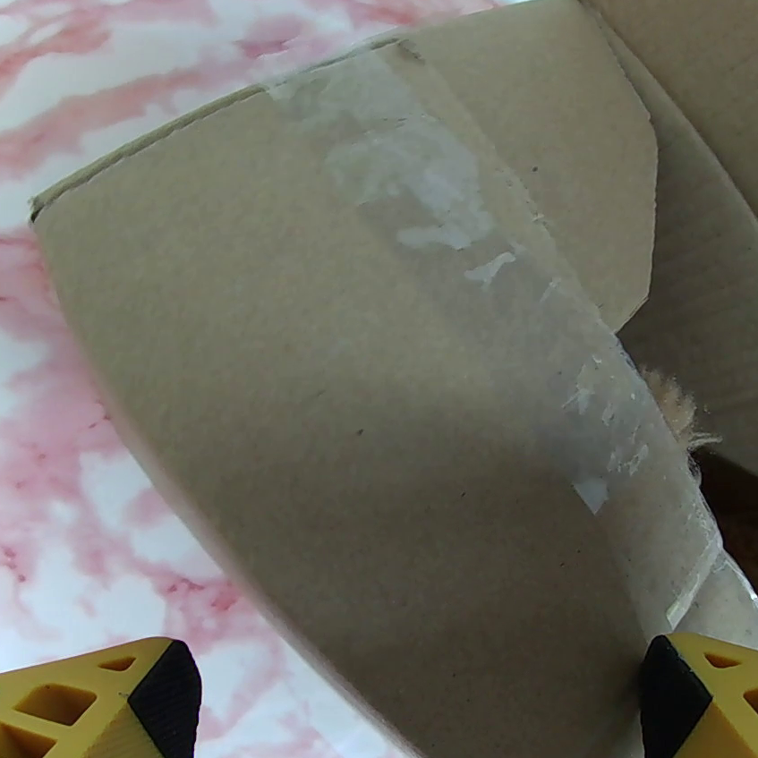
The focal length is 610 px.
The gap between the jaw tips and the larger box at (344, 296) is about 6 centimetres.
